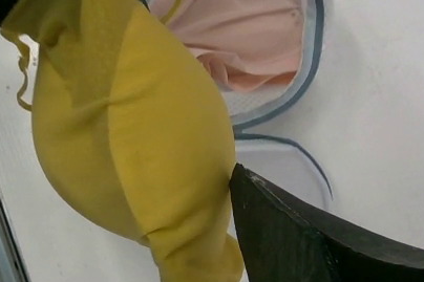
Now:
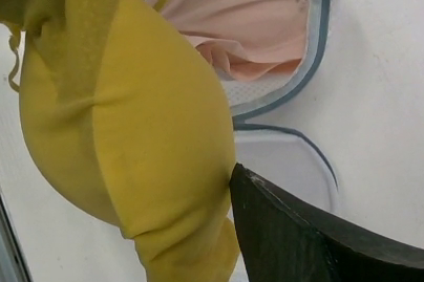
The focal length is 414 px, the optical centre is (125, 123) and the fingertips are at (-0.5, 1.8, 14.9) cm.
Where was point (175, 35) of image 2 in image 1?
[180, 44]
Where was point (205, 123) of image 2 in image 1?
[208, 126]
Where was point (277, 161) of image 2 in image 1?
[273, 171]
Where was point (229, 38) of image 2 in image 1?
[227, 50]
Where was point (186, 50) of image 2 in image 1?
[190, 59]
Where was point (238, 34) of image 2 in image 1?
[237, 45]
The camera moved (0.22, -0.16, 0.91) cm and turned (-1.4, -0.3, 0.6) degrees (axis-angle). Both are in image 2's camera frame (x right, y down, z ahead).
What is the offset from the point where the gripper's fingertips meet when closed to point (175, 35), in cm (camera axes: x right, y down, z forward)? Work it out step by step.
In image 1: (180, 44)
Lens distortion: small
Without the rotation = (180, 44) rotated by (1.4, 0.3, -0.6) degrees = (182, 33)
Parallax in x = 182 - 175 = 7 px, too small to triangulate
Depth ≈ 13.8 cm
Right of the camera = (x - centre x) × depth / focal length = (175 - 125) × 13.8 / 414 = 1.7 cm
Down from the camera = (y - centre y) × depth / focal length = (35 - 123) × 13.8 / 414 = -2.9 cm
From the fingertips = (right, down, depth) - fingertips = (1.7, -2.9, 13.8) - (-0.5, 1.8, 14.9) = (2.2, -4.7, -1.1) cm
Between the fingers? no
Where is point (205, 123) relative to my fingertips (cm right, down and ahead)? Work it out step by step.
In image 1: (208, 126)
Lens distortion: small
Without the rotation = (208, 126) rotated by (1.4, 0.3, -0.6) degrees = (210, 115)
Parallax in y = 115 - 123 = -8 px, too small to triangulate
Depth ≈ 13.0 cm
Right of the camera = (x - centre x) × depth / focal length = (205 - 125) × 13.0 / 414 = 2.5 cm
Down from the camera = (y - centre y) × depth / focal length = (123 - 123) × 13.0 / 414 = 0.0 cm
From the fingertips = (right, down, depth) - fingertips = (2.5, 0.0, 13.0) - (-0.5, 1.8, 14.9) = (3.0, -1.8, -1.9) cm
Between the fingers? no
